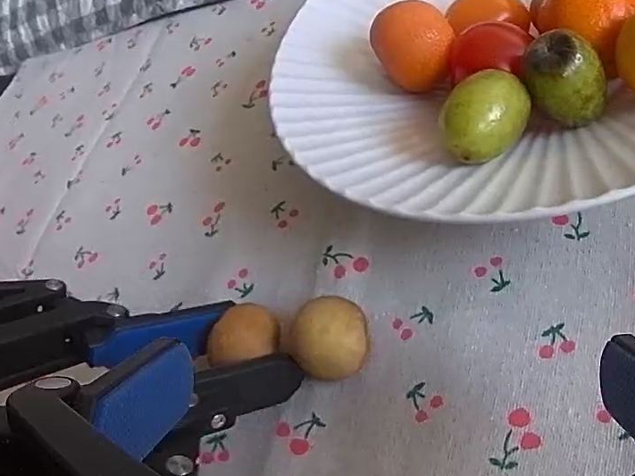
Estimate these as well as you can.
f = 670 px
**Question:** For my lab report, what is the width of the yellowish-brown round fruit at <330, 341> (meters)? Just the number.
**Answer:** 0.027

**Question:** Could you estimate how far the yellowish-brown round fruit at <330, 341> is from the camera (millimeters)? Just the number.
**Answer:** 207

